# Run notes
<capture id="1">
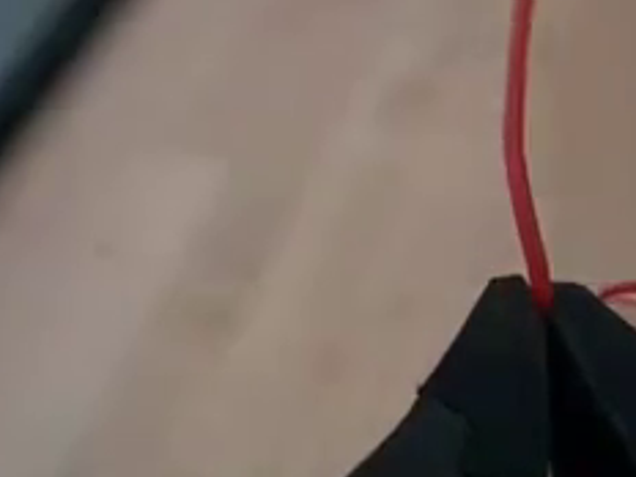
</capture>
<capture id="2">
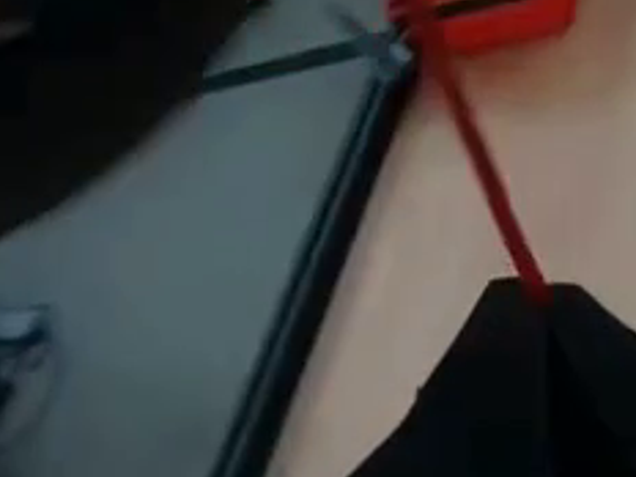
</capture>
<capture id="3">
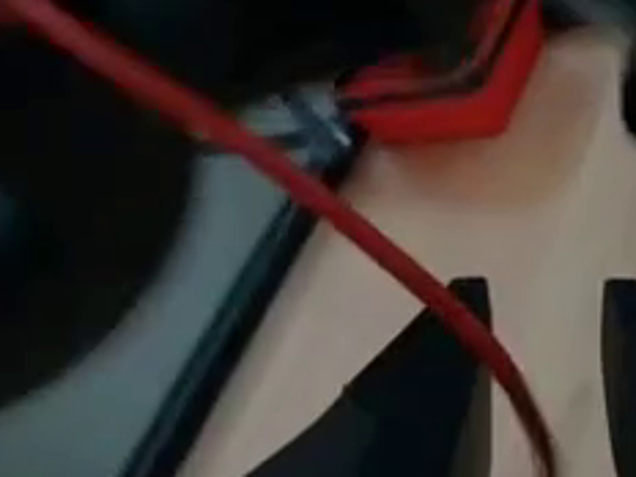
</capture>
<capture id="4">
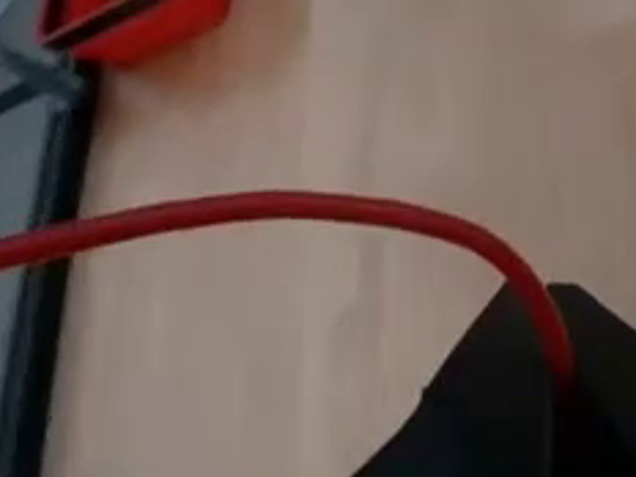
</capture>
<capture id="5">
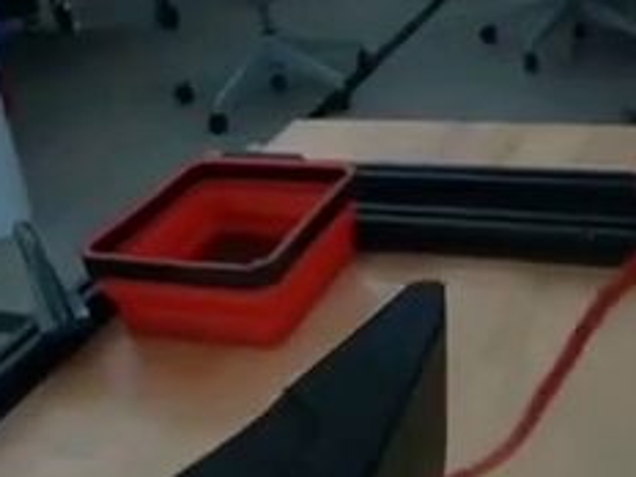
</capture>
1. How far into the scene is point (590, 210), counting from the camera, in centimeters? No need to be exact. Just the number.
49
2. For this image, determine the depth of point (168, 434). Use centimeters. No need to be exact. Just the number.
42
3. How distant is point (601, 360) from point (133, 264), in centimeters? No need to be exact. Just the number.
23
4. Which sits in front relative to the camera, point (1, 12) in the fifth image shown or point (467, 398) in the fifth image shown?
point (467, 398) in the fifth image shown
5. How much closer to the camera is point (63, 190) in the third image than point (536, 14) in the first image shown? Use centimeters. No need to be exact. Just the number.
31
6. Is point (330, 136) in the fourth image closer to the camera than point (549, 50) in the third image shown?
Yes.
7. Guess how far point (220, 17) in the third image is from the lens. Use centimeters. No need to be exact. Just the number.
13
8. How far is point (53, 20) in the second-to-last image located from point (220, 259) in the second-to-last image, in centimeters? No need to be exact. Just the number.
19
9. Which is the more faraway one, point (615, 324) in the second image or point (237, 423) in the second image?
point (237, 423) in the second image
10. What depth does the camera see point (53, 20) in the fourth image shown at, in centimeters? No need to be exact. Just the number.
54
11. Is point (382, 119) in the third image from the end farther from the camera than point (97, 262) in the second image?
No.
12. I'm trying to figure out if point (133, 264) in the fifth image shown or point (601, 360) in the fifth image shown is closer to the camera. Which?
point (601, 360) in the fifth image shown
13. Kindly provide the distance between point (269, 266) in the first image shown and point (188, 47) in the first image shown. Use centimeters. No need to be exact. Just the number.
16
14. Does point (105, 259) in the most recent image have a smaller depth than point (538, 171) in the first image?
No.
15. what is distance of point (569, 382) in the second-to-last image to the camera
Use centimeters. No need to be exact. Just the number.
8
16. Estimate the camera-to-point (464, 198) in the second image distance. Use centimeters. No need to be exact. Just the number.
47
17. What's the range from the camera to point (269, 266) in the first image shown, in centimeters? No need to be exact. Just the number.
39
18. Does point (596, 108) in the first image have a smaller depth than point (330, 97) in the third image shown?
Yes.
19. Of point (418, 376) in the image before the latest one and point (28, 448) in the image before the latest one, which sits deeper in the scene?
point (28, 448) in the image before the latest one
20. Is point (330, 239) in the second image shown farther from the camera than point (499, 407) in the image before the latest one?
Yes.
